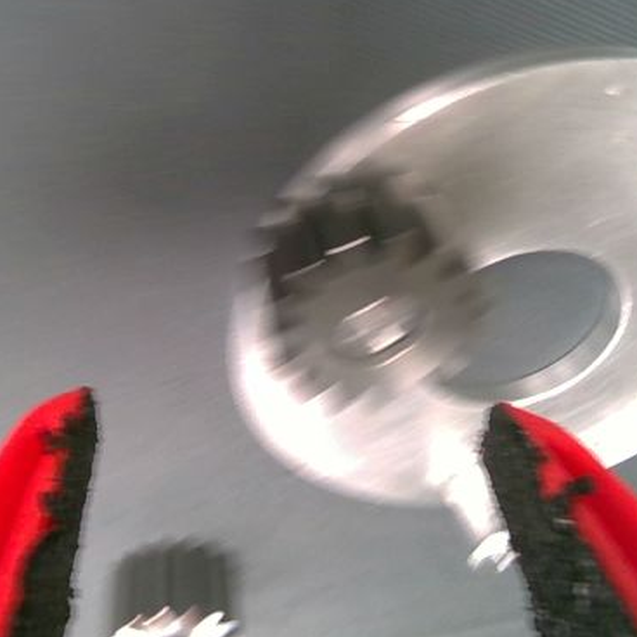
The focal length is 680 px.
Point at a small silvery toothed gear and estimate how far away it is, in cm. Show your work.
Pixel: (378, 302)
Edges: (272, 305), (466, 268)
Span in pixels = √((466 − 272)² + (305 − 268)²) = 197 px
Physical span ≈ 3.6 cm
Depth = focal length × physical span ÷ span in pixels = 680 × 3.6 ÷ 197 = 12.4 cm
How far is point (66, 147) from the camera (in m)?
0.132
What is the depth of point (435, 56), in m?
0.126
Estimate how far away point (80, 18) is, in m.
0.118
